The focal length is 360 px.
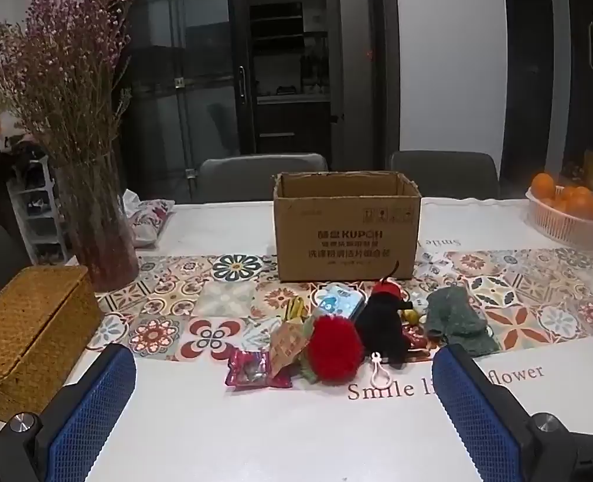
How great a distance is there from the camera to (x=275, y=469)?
1.016 feet

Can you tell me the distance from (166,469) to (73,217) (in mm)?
441

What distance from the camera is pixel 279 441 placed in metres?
0.341

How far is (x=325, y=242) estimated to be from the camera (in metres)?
0.572

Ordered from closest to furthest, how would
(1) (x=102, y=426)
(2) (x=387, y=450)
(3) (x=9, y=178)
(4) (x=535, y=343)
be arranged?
1. (1) (x=102, y=426)
2. (2) (x=387, y=450)
3. (4) (x=535, y=343)
4. (3) (x=9, y=178)

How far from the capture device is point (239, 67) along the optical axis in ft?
5.290

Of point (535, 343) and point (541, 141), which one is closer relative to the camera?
point (535, 343)

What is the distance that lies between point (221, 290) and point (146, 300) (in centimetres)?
13.4

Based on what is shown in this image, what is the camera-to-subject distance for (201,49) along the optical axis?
5.226 ft

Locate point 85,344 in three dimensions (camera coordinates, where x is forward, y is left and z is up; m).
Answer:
(0.466, 0.320, -0.158)

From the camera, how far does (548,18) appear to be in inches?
82.00

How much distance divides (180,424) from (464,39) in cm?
184.3

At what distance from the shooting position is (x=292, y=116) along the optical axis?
3.465m

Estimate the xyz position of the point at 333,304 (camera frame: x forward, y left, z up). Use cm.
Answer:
(48.6, -5.0, -8.7)

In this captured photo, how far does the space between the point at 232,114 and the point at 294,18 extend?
213.9 cm

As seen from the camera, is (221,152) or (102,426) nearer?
(102,426)

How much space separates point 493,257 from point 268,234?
0.480 metres

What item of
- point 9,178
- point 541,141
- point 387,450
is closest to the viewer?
point 387,450

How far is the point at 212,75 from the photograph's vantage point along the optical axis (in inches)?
65.21

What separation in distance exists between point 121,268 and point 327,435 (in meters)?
0.472

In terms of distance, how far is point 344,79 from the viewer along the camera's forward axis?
5.806ft

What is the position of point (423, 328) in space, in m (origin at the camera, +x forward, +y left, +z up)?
(0.478, -0.180, -0.122)

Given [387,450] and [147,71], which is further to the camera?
[147,71]
